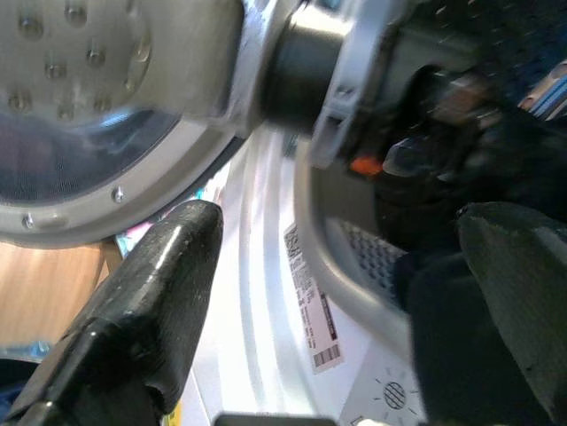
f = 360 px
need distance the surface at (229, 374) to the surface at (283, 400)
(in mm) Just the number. 35
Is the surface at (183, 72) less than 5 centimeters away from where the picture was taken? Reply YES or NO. NO.
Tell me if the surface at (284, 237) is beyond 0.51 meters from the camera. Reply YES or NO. NO.
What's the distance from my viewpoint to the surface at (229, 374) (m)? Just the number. 0.196
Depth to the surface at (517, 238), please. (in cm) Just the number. 7.5
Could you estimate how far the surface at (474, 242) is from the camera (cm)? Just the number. 9.2
